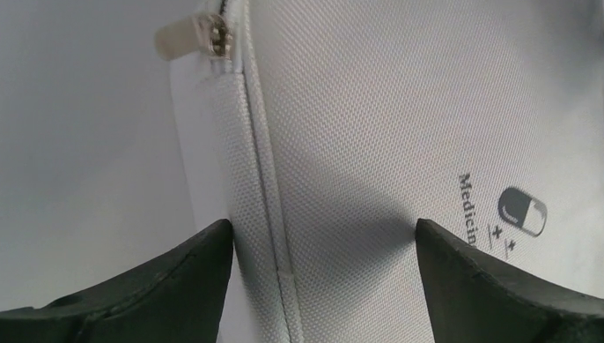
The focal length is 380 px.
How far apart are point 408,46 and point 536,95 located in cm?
8.8

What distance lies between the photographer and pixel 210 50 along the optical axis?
113 millimetres

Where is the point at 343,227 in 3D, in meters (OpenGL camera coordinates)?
(0.015, -0.019, -0.130)

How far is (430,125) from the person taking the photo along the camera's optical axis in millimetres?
149

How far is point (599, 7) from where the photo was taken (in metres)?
0.20

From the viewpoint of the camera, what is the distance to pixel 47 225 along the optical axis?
175mm

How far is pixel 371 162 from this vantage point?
0.442ft

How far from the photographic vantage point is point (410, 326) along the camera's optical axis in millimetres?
144

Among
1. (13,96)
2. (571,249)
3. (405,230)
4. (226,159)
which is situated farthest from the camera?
(571,249)

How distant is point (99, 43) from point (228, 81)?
4.06 inches

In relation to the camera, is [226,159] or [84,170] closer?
[226,159]

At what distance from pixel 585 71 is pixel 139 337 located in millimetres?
247

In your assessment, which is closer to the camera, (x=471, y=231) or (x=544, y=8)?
(x=471, y=231)

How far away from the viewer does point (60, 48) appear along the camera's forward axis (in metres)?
0.17

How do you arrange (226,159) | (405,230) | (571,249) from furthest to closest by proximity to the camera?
(571,249), (405,230), (226,159)

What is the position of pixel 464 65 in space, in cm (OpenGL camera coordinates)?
(6.9, 4.5, -15.8)

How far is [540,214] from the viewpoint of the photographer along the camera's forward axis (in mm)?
186

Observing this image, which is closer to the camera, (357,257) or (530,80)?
(357,257)

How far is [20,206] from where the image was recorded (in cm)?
17.1

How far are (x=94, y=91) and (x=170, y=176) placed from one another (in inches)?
2.01

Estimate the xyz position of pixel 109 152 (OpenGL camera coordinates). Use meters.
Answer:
(-0.090, 0.009, -0.185)

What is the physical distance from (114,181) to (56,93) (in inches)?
1.75

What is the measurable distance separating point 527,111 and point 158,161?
185 millimetres
